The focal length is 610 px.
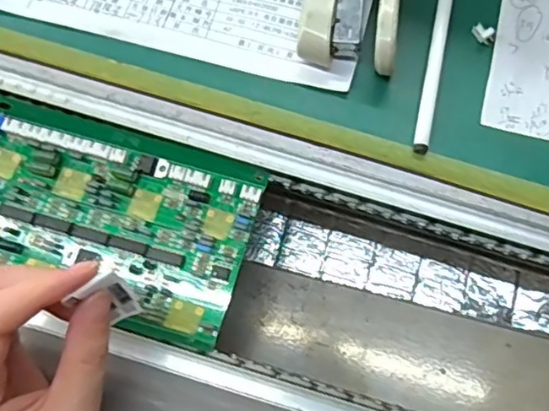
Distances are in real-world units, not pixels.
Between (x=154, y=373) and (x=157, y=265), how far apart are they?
54mm

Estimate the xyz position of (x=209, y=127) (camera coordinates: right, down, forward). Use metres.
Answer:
(-0.034, -0.042, 0.329)

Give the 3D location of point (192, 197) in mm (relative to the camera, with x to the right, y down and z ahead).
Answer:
(-42, -4, 327)

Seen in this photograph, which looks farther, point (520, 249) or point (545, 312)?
point (545, 312)

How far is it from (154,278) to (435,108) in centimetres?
17.1

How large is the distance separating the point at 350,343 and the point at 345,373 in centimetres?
2.0

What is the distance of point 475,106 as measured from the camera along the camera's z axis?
1.048 ft

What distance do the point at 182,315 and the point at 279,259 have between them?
113mm

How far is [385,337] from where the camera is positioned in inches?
15.93

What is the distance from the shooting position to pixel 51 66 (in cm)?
34.0

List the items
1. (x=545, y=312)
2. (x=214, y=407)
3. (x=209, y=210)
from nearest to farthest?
(x=214, y=407) → (x=209, y=210) → (x=545, y=312)

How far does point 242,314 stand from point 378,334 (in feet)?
0.305

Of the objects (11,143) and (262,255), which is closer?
(11,143)

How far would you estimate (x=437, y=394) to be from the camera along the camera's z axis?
0.394m

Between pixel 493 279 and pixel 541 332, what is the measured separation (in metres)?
0.045

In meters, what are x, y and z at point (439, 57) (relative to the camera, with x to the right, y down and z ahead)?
(0.090, -0.080, 0.321)

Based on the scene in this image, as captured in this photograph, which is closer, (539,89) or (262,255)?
(539,89)

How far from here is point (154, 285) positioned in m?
0.319

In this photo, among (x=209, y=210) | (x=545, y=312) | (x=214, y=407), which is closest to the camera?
(x=214, y=407)

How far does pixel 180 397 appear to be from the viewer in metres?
0.296

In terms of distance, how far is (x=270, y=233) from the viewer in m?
0.420

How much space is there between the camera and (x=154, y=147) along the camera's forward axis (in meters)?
0.335

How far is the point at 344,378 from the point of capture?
40.1cm
